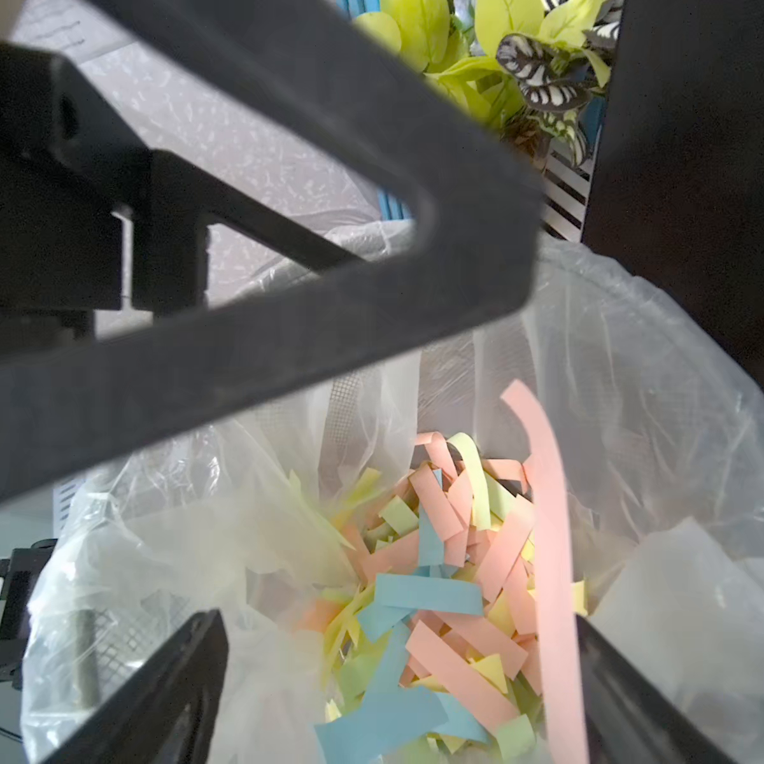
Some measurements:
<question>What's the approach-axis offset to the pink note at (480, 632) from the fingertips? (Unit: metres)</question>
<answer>~0.122 metres</answer>
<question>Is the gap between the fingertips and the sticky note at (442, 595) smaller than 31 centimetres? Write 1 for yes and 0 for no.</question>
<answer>1</answer>
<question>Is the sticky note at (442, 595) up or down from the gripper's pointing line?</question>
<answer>down</answer>
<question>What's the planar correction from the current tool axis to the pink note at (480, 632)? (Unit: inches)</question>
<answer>right: 2.4 inches, down: 6.8 inches</answer>
